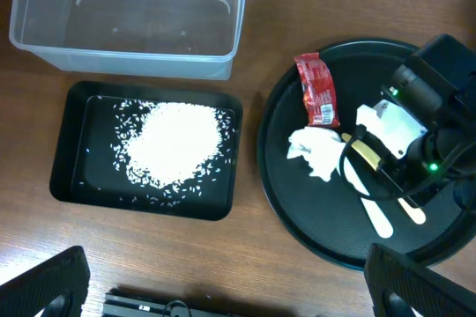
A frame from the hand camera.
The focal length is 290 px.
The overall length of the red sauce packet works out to 5 inches.
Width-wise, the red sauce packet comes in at 2 inches.
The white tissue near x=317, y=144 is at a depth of 17 inches.
